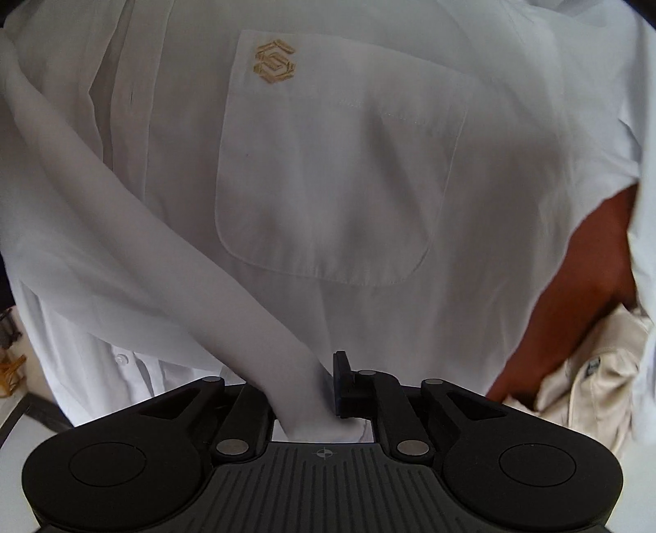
[request] Give me the range from the camera to the spot at x=557, y=397. [centimetres]
[reply] 20.8 centimetres
[request] Range to the spot at x=399, y=256 in centimetres?
[reply] 15.9 centimetres
[request] For this image, is the spot at x=392, y=333 less than 37 centimetres away from the camera?
[reply] Yes
